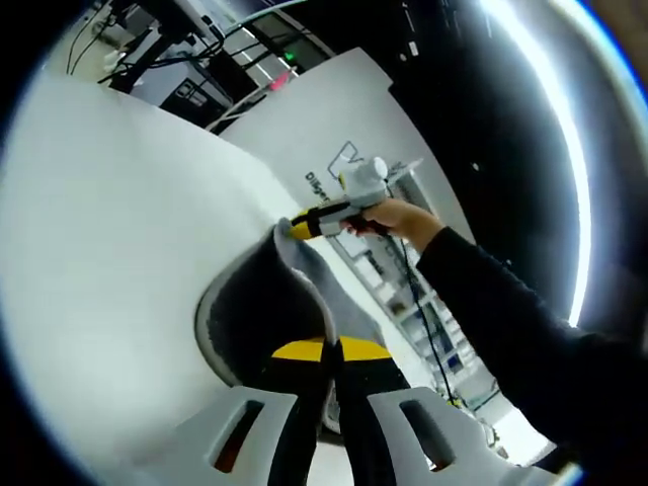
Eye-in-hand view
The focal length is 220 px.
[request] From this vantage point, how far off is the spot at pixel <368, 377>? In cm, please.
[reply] about 6.9 cm
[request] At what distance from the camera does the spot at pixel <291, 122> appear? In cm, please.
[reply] about 228.4 cm
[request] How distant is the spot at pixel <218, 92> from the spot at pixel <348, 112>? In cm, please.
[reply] about 158.1 cm
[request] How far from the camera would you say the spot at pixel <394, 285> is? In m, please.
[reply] about 2.792 m
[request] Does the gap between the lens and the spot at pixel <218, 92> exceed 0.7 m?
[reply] yes
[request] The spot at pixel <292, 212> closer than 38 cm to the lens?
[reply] no
